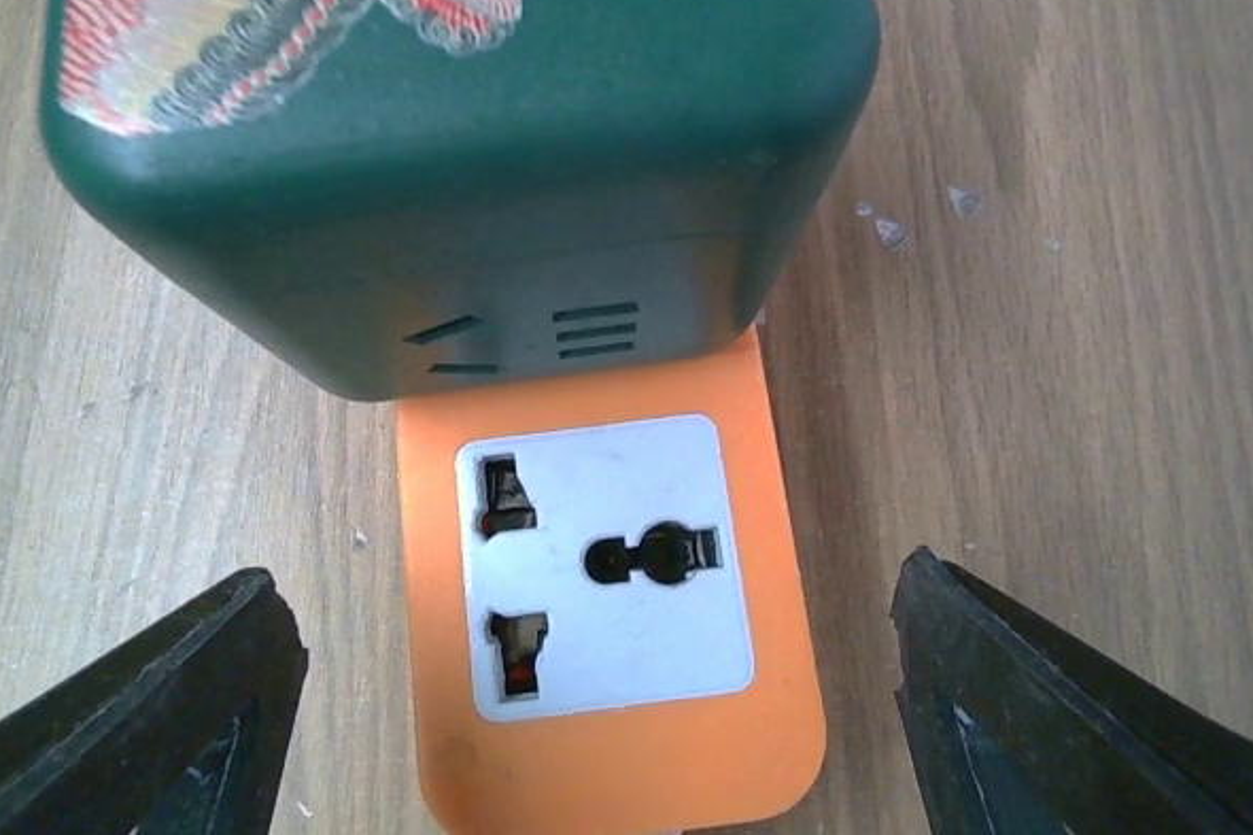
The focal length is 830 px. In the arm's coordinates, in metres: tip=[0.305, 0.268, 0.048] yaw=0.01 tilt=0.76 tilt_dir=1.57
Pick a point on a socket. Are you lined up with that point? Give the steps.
Socket: pixel (612, 759)
Going straight down, the gripper lands at: (597, 613)
Offset right in the picture: about 0.002 m
Offset up in the picture: about -0.015 m
Picture right, in the arm's axes = (cos(yaw), sin(yaw)) = (cos(0.01), sin(0.01)) = (1.000, 0.010)
Picture up, in the arm's axes = (-sin(yaw), cos(yaw)) = (-0.010, 1.000)
Move = offset right * picture right + offset up * picture up = 0.002 * (1.000, 0.010) + (-0.015) * (-0.010, 1.000) = (0.002, -0.015) m
Goal = tip + move = (0.305, 0.268) + (0.002, -0.015) = (0.307, 0.253) m
Distance to move = sqrt(0.002^2 + (-0.015)^2) = 0.015 m
Lined up (within 0.02 m)? 0.015 < 0.02, so yes
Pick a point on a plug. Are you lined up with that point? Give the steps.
Plug: pixel (444, 94)
Going straight down, the gripper lands at: (597, 613)
Offset right in the picture: about -0.010 m
Offset up in the picture: about 0.033 m
Picture right, in the arm's axes = (cos(yaw), sin(yaw)) = (cos(0.01), sin(0.01)) = (1.000, 0.010)
Picture up, in the arm's axes = (-sin(yaw), cos(yaw)) = (-0.010, 1.000)
Move = offset right * picture right + offset up * picture up = -0.010 * (1.000, 0.010) + 0.033 * (-0.010, 1.000) = (-0.010, 0.033) m
Goal = tip + move = (0.305, 0.268) + (-0.010, 0.033) = (0.295, 0.301) m
Distance to move = sqrt((-0.010)^2 + 0.033^2) = 0.034 m
Lined up (within 0.02 m)? 0.034 >= 0.02, so no
